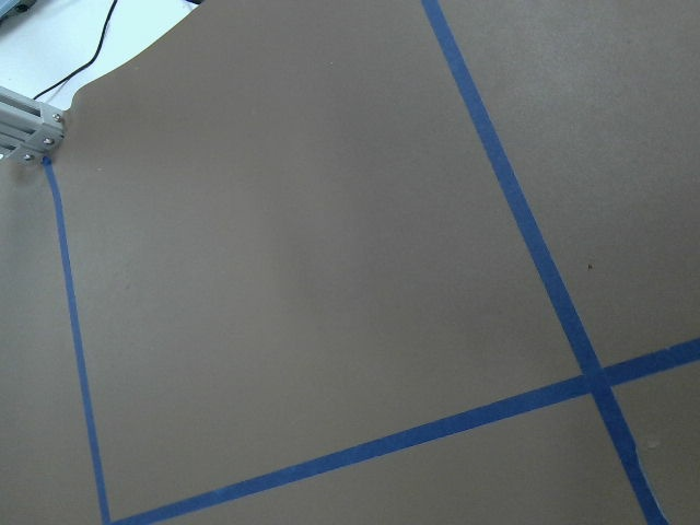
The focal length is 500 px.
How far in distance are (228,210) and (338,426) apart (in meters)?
0.188

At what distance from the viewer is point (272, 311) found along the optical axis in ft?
1.213

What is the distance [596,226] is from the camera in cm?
27.9

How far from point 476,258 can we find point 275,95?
208mm

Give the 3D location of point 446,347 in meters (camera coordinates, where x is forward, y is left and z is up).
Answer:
(0.308, -0.059, -0.053)

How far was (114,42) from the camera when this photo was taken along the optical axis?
67.7 centimetres

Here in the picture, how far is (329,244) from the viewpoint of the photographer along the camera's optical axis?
356 mm

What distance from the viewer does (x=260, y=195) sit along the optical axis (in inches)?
15.36

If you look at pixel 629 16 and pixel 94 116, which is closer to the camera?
pixel 629 16

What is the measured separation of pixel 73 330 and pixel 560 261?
42.3 cm

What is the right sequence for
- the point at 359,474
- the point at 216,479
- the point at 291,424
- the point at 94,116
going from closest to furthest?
1. the point at 359,474
2. the point at 291,424
3. the point at 216,479
4. the point at 94,116

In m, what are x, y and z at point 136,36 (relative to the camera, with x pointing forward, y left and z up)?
(0.657, 0.279, 0.293)

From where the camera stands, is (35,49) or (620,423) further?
(35,49)

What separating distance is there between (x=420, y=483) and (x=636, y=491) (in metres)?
0.115

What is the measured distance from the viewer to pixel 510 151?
12.06 inches

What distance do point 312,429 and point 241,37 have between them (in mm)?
319

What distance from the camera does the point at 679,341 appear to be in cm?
25.4

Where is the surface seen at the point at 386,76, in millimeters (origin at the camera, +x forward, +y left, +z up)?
(354, -25, 130)

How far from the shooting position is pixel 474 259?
30.7 centimetres

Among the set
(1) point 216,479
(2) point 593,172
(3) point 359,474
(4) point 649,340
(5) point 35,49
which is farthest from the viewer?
(5) point 35,49

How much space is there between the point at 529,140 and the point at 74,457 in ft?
1.482

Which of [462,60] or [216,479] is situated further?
[216,479]

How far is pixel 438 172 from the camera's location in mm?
326
